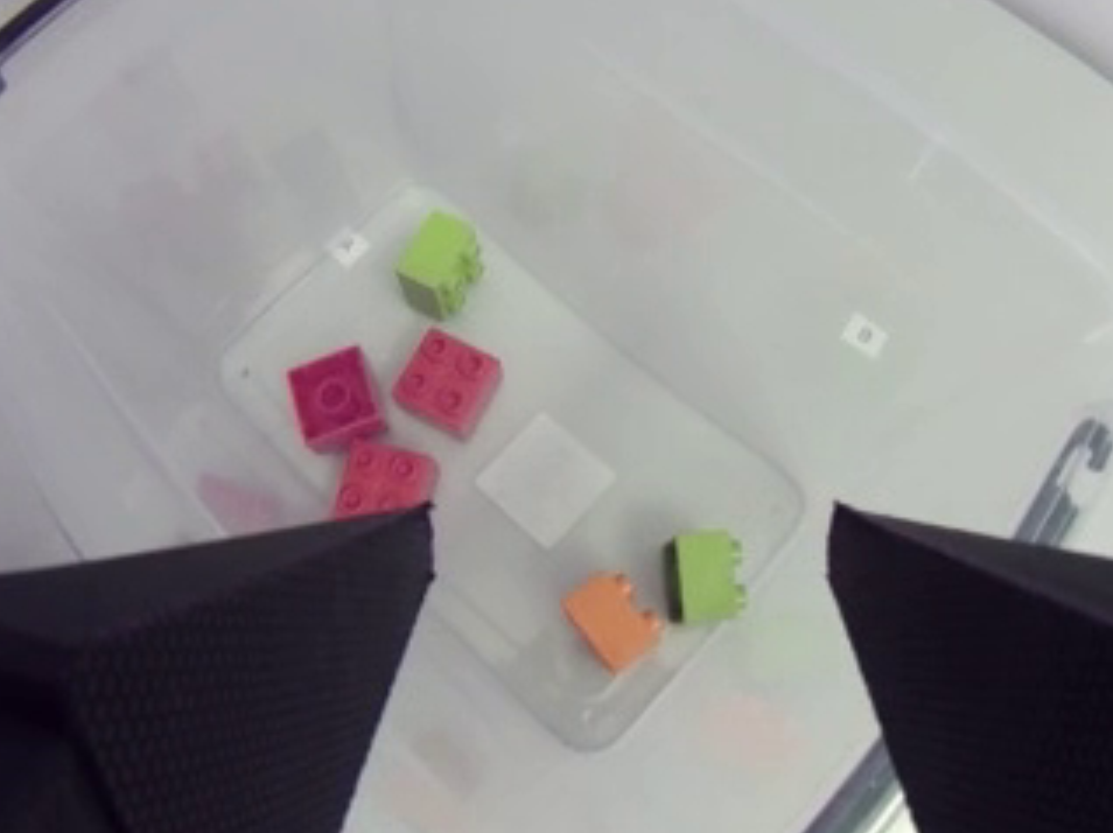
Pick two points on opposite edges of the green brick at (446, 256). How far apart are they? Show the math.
Actual size ≈ 3.8 cm
Opposite edges: (416, 305), (466, 225)
Size in the image = √((466 - 416)² + (305 - 225)²) = 94 px
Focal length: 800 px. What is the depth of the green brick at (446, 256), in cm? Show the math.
Distance = focal length · actual size / size in the image = 800 · 3.8 / 94 = 32.3 cm
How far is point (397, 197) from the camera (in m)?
0.352
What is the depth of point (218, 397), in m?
0.306
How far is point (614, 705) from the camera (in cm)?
27.0
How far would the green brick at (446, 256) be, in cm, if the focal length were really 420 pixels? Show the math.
Distance = focal length · actual size / size in the image = 420 · 3.8 / 94 = 17.0 cm
